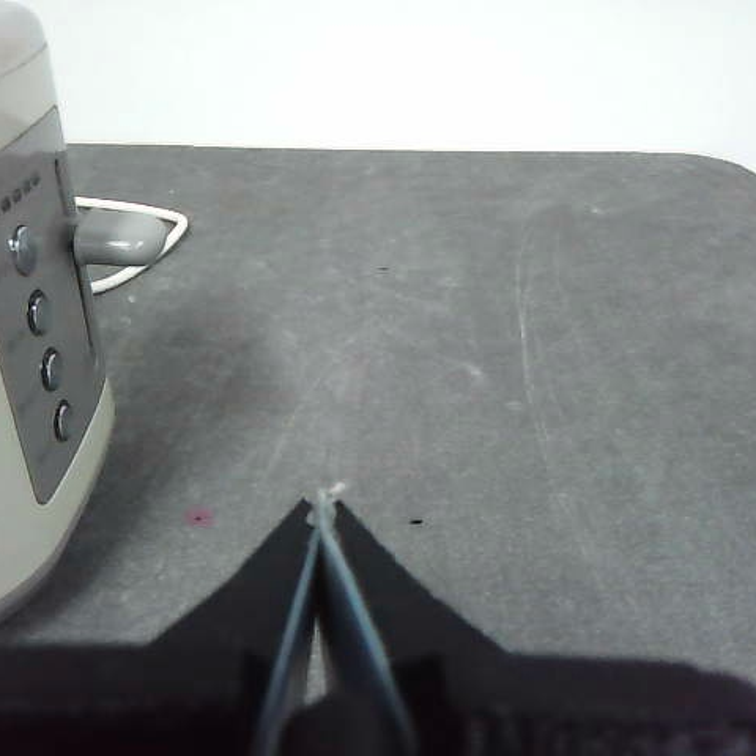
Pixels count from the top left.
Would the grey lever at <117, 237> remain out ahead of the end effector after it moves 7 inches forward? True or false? false
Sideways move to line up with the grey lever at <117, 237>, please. left: 7.5 centimetres
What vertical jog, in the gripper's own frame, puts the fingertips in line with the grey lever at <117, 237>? up: 2.8 centimetres
